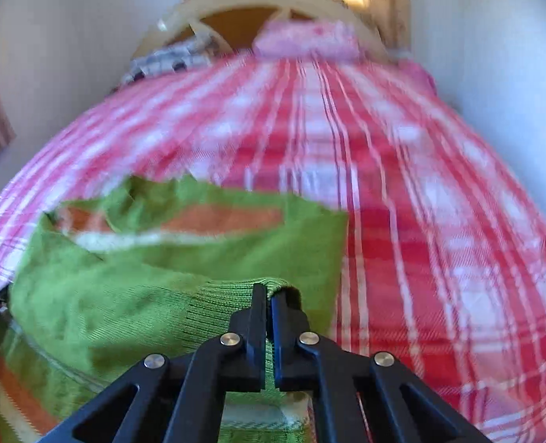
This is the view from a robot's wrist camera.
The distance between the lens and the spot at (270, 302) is 0.099 m.
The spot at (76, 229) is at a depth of 0.253 m.
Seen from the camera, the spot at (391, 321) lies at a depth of 0.162 m.
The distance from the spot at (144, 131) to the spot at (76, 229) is 0.310 m.
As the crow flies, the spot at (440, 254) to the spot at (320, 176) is 0.165 m.
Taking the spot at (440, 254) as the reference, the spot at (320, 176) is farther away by 0.082 m.
